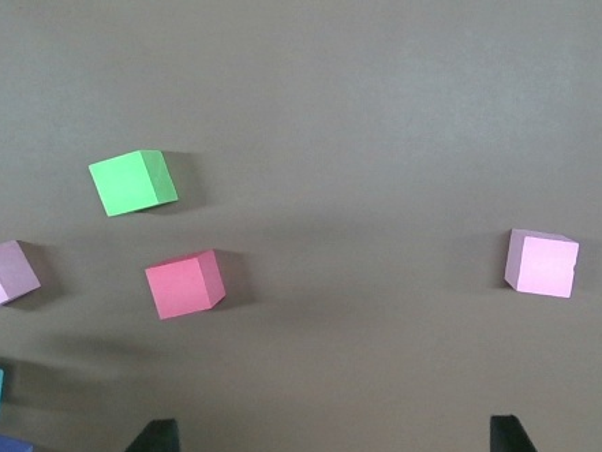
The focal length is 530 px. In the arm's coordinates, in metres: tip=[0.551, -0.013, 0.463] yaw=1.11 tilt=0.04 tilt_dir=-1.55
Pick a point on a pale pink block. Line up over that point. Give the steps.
Pale pink block: at (539, 266)
Spot straight below the gripper: (373, 229)
Error right in the picture ≈ 0.181 m
Error up in the picture ≈ -0.035 m
Picture right, in the arm's axes = (cos(yaw), sin(yaw)) = (cos(1.11), sin(1.11)) = (0.445, 0.896)
Picture up, in the arm's axes = (-sin(yaw), cos(yaw)) = (-0.896, 0.445)
Move = error right * picture right + error up * picture up = 0.181 * (0.445, 0.896) + (-0.035) * (-0.896, 0.445) = (0.112, 0.147) m
Goal = tip + move = (0.551, -0.013) + (0.112, 0.147) = (0.663, 0.134) m
Distance to move = sqrt(0.112^2 + 0.147^2) = 0.185 m
Lined up before moving (within 0.02 m)? 0.185 >= 0.02, so no
